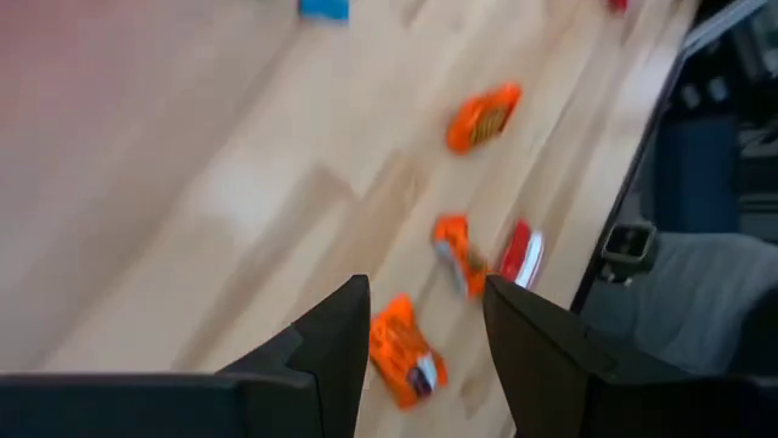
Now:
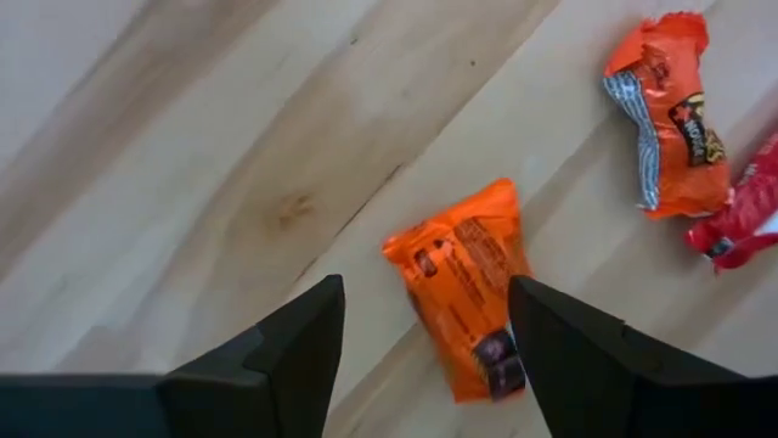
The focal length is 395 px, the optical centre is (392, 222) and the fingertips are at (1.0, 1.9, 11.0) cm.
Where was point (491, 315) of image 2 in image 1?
[409, 359]
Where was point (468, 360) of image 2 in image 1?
[405, 384]
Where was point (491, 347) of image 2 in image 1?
[413, 374]
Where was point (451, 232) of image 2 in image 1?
[385, 325]
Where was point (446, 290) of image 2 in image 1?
[388, 352]
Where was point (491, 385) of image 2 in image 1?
[417, 394]
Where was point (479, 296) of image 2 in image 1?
[402, 351]
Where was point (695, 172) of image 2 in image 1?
[477, 275]
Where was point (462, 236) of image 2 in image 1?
[390, 325]
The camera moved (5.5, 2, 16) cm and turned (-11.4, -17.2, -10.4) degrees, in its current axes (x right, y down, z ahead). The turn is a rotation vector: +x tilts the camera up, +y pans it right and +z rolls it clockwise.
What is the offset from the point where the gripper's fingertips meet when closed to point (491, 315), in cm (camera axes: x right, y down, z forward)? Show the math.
In image 1: (409, 359)
Lens distortion: small
With the camera's turn undone = (409, 359) rotated by (11.4, 17.2, 10.4) degrees = (510, 292)
Parallax in y = 292 - 315 = -23 px
Pixels from centre = 292 - 222 = 70 px
Depth = (focal length * move down - pixels from centre * move ahead) / parallax = (395 * 2 - 70 * 16) / (-23) = (790 - 1120) / (-23) = -330 / (-23) = 14.3 cm
Right of the camera = (x - centre x) * depth / focal length = (491 - 392) * 14.3 / 395 = 3.6 cm
Down from the camera = (y - centre y) * depth / focal length = (315 - 222) * 14.3 / 395 = 3.4 cm
Offset = (right, down, depth) - fingertips = (3.6, 3.4, 14.3) - (1.0, 1.9, 11.0) = (2.6, 1.5, 3.3) cm
Between the fingers? no
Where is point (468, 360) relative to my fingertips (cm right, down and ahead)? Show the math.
In image 1: (405, 384)
Lens distortion: small
With the camera's turn undone = (405, 384) rotated by (11.4, 17.2, 10.4) degrees = (501, 313)
Parallax in y = 313 - 360 = -47 px
Pixels from centre = 313 - 222 = 91 px
Depth = (focal length * move down - pixels from centre * move ahead) / parallax = (395 * 2 - 91 * 16) / (-47) = (790 - 1456) / (-47) = -666 / (-47) = 14.2 cm
Right of the camera = (x - centre x) * depth / focal length = (468 - 392) * 14.2 / 395 = 2.7 cm
Down from the camera = (y - centre y) * depth / focal length = (360 - 222) * 14.2 / 395 = 5.0 cm
Offset = (right, down, depth) - fingertips = (2.7, 5.0, 14.2) - (1.0, 1.9, 11.0) = (1.7, 3.1, 3.2) cm
Between the fingers? no
